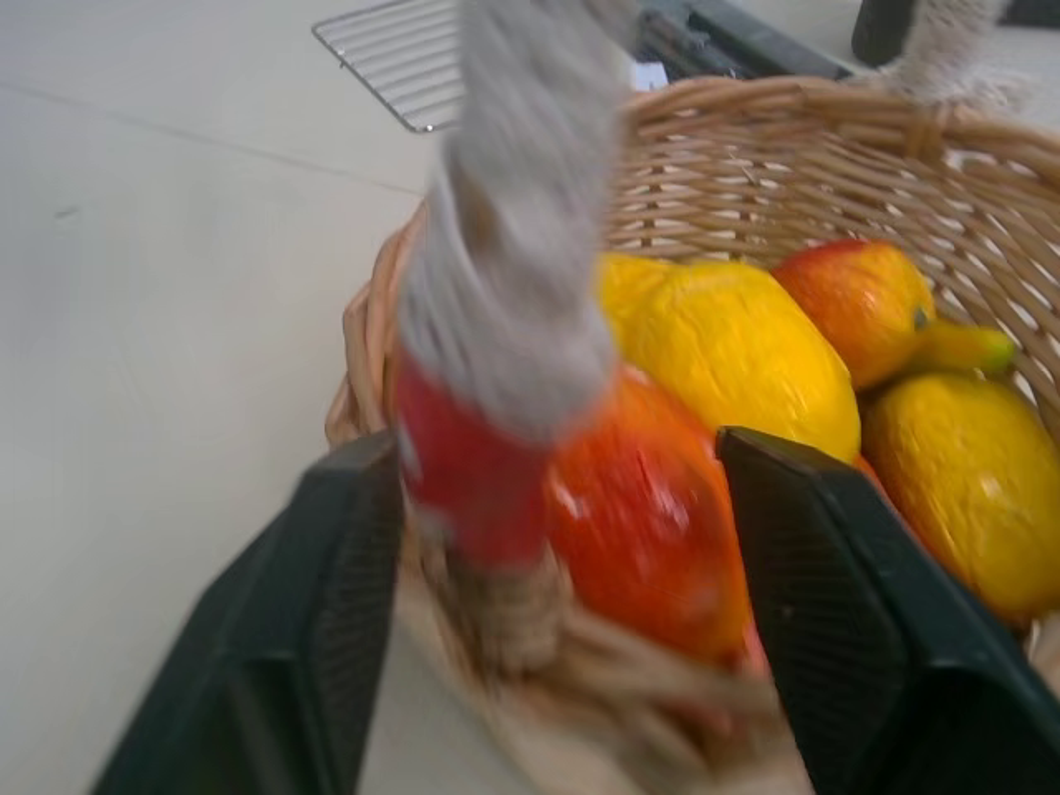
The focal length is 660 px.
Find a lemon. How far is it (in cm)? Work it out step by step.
Pixel: (719, 335)
Opposite edges: (656, 283), (858, 447)
Size in pixels = √((858 − 656)² + (447 − 283)²) = 260 px
Real size ≈ 6.4 cm
Depth = focal length × real size / size in pixels = 660 × 6.4 / 260 = 16.2 cm
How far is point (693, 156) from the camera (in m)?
0.23
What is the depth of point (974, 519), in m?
0.16
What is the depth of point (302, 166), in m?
0.35
